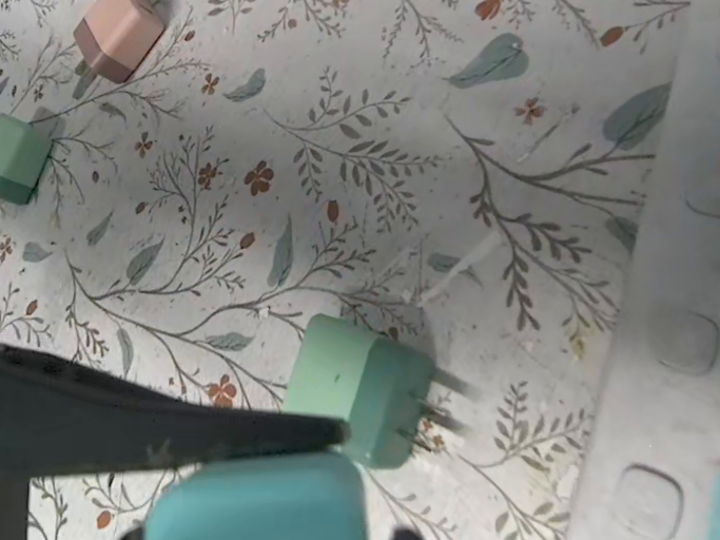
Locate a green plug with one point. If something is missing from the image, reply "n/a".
x=354, y=390
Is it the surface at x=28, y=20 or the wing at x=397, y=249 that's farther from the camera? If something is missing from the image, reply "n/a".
n/a
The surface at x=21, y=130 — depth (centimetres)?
41.9cm
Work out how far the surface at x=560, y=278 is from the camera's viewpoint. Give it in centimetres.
26.4cm
